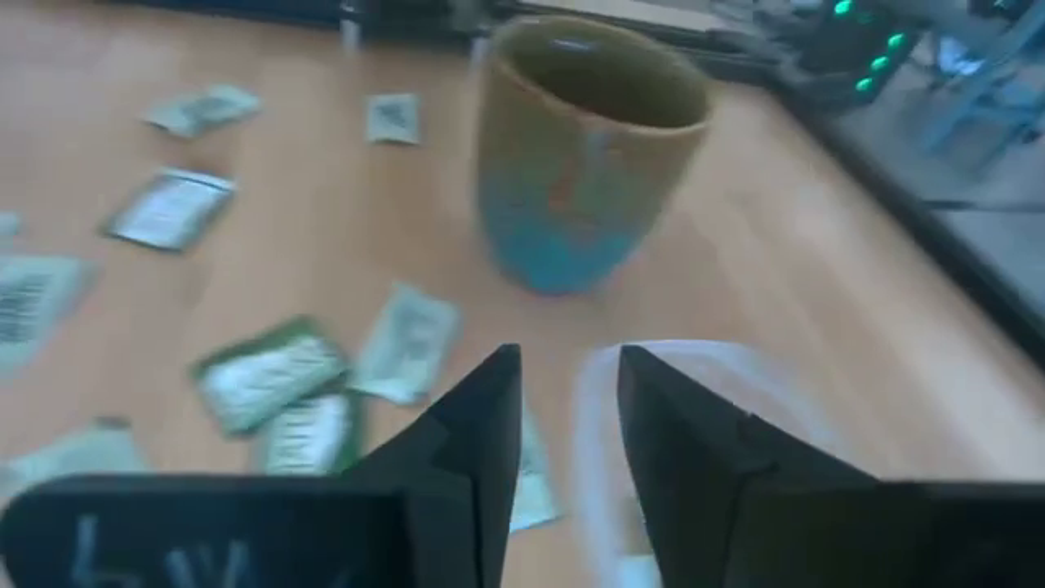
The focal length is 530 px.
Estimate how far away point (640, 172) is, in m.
0.204
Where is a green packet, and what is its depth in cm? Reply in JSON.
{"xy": [270, 369], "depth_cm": 21.8}
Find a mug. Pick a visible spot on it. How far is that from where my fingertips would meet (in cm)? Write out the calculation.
Where the fingertips would meet: at (574, 383), depth ~ 10.9 cm
Mug: at (596, 98), depth ~ 26.2 cm
Forward = object depth - fingertip depth = 26.2 - 10.9 = 15.3 cm
Right of the fingertips ~ 2.6 cm
Down from the fingertips ~ -11.5 cm
Total distance = sqrt(forward**2 + right**2 + down**2) = sqrt(15.3**2 + 2.6**2 + (-11.5)**2) = 19.3 cm
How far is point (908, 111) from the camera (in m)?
3.177
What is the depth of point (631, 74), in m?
0.254
